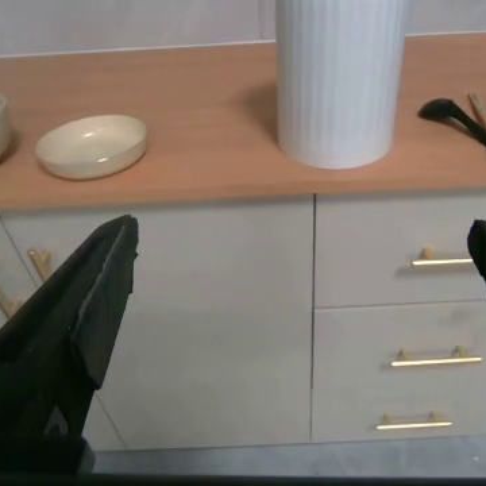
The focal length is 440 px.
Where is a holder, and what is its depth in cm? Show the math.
Location: (339, 78)
Endpoints: (277, 84), (398, 84)
Size in the image = 398 - 277 = 121 px
Real size ≈ 11.9 cm
Depth = focal length * real size / size in the image = 440 * 11.9 / 121 = 43.3 cm
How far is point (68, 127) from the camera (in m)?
0.519
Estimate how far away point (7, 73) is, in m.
0.769
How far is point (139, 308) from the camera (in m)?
0.578
